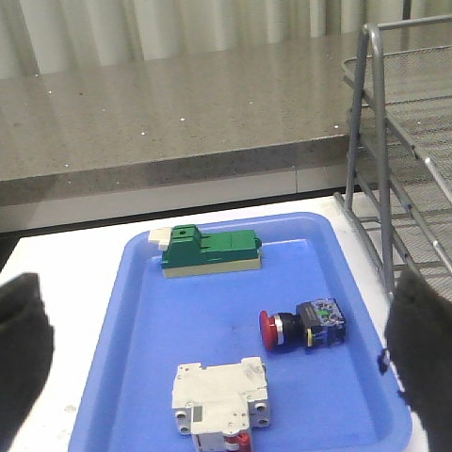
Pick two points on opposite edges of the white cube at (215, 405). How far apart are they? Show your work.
Actual size ≈ 7.3 cm
Edge pixels: (173, 409), (267, 402)
Apparent size = √((267 − 173)² + (409 − 402)²) = 94 px
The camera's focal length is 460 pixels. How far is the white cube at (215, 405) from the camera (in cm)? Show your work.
Distance = focal length × actual size ÷ apparent size = 460 × 7.3 ÷ 94 = 35.7 cm
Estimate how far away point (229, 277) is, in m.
0.55
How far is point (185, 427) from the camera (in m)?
0.38
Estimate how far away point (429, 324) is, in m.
0.08
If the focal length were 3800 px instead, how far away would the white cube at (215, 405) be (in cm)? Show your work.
Distance = focal length × actual size ÷ apparent size = 3800 × 7.3 ÷ 94 = 295.1 cm
